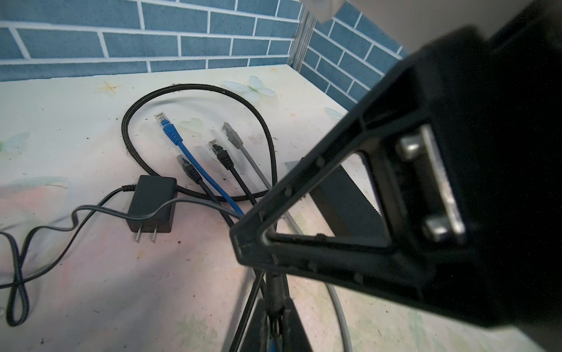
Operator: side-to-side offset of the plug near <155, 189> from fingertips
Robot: 4.6 inches left to line up with the plug near <155, 189>.
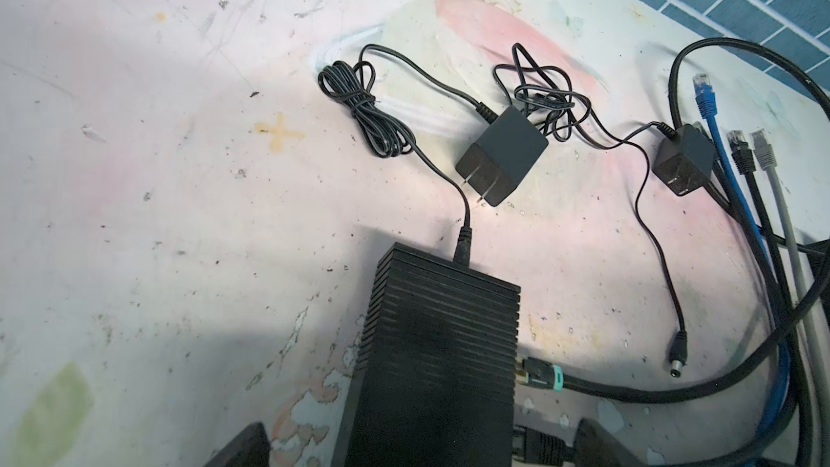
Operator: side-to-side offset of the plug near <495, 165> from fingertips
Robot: 1.8 inches right to line up with the plug near <495, 165>.
